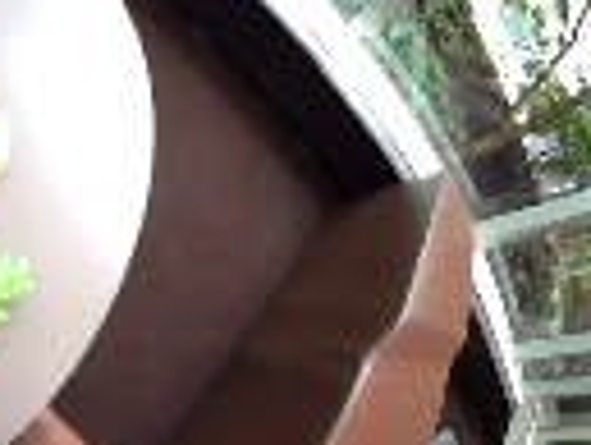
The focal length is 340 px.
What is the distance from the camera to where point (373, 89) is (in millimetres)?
1505

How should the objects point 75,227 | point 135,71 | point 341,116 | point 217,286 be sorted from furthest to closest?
1. point 341,116
2. point 217,286
3. point 135,71
4. point 75,227

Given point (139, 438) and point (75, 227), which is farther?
point (139, 438)

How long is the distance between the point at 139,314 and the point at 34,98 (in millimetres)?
776

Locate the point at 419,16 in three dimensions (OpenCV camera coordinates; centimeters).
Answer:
(62.3, -89.6, 144.9)

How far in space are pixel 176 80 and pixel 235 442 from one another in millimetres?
1236

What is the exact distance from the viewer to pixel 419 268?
965mm

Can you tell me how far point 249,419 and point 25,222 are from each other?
742mm

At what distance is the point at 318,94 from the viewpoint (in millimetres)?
1434

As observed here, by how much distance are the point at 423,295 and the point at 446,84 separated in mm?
1201

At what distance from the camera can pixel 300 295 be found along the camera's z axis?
122.5cm

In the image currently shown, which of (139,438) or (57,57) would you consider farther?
(139,438)

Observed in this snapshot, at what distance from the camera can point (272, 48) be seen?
133.2 cm

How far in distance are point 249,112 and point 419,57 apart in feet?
2.892

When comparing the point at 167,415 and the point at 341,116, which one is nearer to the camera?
the point at 167,415

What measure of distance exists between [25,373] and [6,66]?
0.347 m

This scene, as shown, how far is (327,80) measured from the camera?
1.358 meters

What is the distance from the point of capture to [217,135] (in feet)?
4.310

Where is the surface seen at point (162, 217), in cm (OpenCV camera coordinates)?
(-42.0, -1.2, 105.8)

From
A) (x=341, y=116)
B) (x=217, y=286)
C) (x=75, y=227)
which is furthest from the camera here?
(x=341, y=116)

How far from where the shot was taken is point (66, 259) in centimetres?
29.7

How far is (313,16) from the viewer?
1.335 metres

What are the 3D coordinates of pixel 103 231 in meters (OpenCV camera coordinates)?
(-0.204, 0.012, 0.333)
